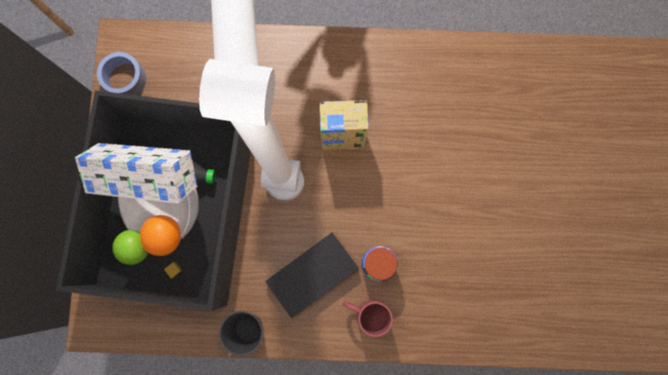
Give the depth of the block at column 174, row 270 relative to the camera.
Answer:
~4.1 feet
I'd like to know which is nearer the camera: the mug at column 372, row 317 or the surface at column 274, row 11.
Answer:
The mug at column 372, row 317
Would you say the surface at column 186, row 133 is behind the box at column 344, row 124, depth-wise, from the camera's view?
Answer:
Yes
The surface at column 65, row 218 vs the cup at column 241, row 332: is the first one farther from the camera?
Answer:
Yes
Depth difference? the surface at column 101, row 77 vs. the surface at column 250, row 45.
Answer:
~2.1 feet
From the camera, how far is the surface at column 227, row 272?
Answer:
~4.0 feet
